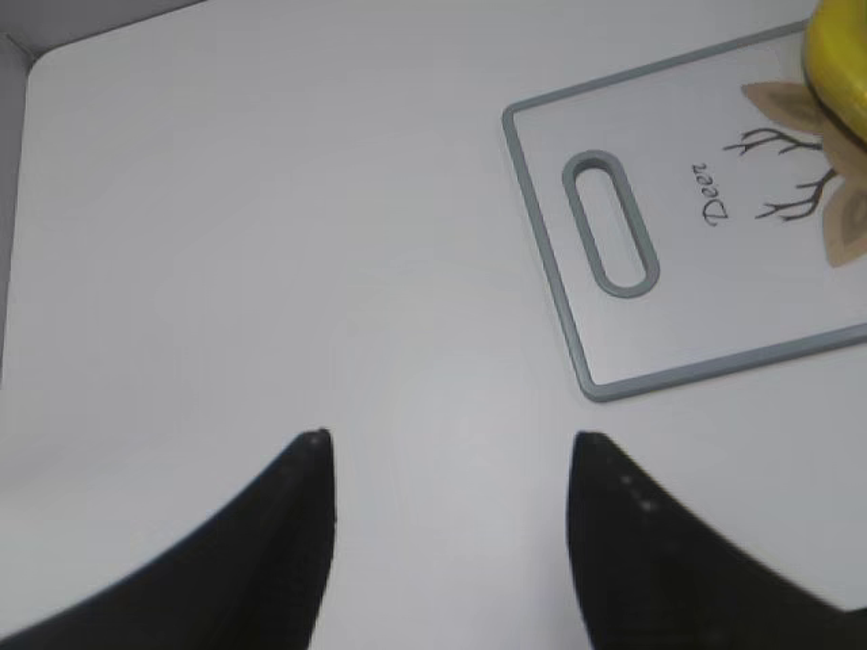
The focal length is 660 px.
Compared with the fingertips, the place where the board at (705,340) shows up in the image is higher.
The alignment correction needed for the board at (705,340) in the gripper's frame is 6.1 inches right and 3.3 inches down.
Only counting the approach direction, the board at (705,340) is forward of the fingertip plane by 10.3 inches.
